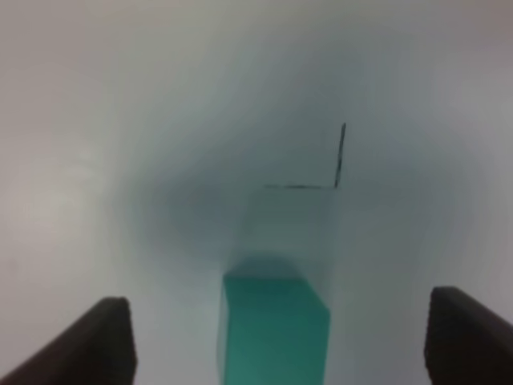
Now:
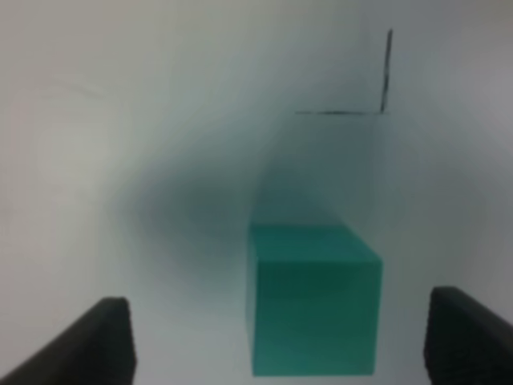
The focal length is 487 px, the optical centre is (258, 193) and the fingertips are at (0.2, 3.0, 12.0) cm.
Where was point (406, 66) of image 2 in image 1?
[356, 152]
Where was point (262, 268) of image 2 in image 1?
[234, 317]
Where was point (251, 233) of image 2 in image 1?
[224, 284]
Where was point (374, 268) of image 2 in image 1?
[324, 317]
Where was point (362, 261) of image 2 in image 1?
[314, 311]
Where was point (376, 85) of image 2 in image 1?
[331, 166]
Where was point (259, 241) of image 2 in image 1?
[231, 291]
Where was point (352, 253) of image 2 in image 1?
[306, 305]
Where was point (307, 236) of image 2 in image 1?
[271, 287]
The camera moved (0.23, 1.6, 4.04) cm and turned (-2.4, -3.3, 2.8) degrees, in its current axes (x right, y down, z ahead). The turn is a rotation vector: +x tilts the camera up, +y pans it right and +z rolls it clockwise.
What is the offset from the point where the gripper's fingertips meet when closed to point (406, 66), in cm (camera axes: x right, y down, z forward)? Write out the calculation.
Same point in image 1: (356, 152)
Lens distortion: small
Corrected for the turn = (356, 152) rotated by (2.4, 3.3, -2.8) degrees = (383, 125)
Parallax in y = 125 - 66 = 59 px
Pixels from centre = 125 - 193 = -68 px
Depth = (focal length * move down - pixels from centre * move ahead) / parallax = (487 * 1.6 - (-68) * 4.04) / 59 = (779.2 - (-274.72)) / 59 = 1053.92 / 59 = 17.9 cm
Right of the camera = (x - centre x) * depth / focal length = (406 - 258) * 17.9 / 487 = 5.4 cm
Down from the camera = (y - centre y) * depth / focal length = (66 - 193) * 17.9 / 487 = -4.7 cm
Offset = (right, down, depth) - fingertips = (5.4, -4.7, 17.9) - (0.2, 3.0, 12.0) = (5.2, -7.7, 5.9) cm
If I closed now, would that point be between the fingertips? no
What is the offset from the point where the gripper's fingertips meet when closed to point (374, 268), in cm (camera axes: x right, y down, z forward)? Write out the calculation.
Same point in image 1: (324, 317)
Lens distortion: small
Corrected for the turn = (324, 317) rotated by (2.4, 3.3, -2.8) degrees = (358, 293)
Parallax in y = 293 - 268 = 25 px
Pixels from centre = 293 - 193 = 100 px
Depth = (focal length * move down - pixels from centre * move ahead) / parallax = (487 * 1.6 - 100 * 4.04) / 25 = (779.2 - 404) / 25 = 375.2 / 25 = 15.0 cm
Right of the camera = (x - centre x) * depth / focal length = (374 - 258) * 15.0 / 487 = 3.6 cm
Down from the camera = (y - centre y) * depth / focal length = (268 - 193) * 15.0 / 487 = 2.3 cm
Offset = (right, down, depth) - fingertips = (3.6, 2.3, 15.0) - (0.2, 3.0, 12.0) = (3.4, -0.7, 3.0) cm
If I closed now, would that point be between the fingertips? no
